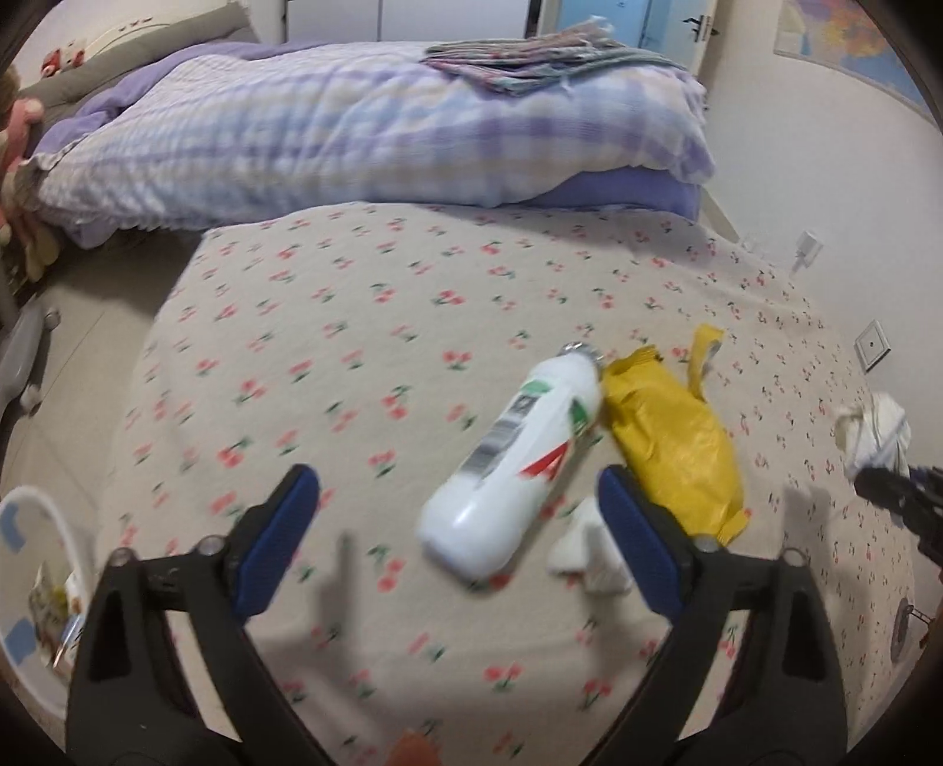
Based on the image, is the bottle less than 0.68 inches across?
Answer:
No
The yellow wrapper is where the bottle has to end up. Which way does it move, left or right?
Answer:
Right
